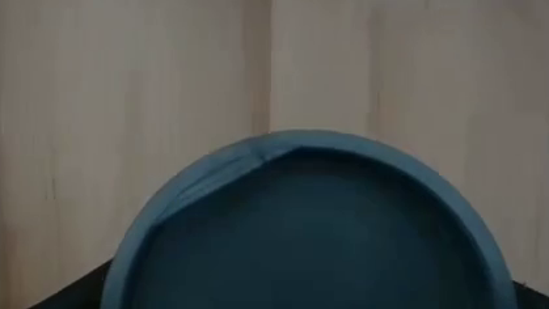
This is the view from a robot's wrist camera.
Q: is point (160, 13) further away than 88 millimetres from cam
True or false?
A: True.
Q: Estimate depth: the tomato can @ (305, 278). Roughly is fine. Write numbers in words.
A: Eighty-nine millimetres.
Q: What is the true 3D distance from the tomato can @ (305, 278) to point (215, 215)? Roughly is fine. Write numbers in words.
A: Twenty-three millimetres.
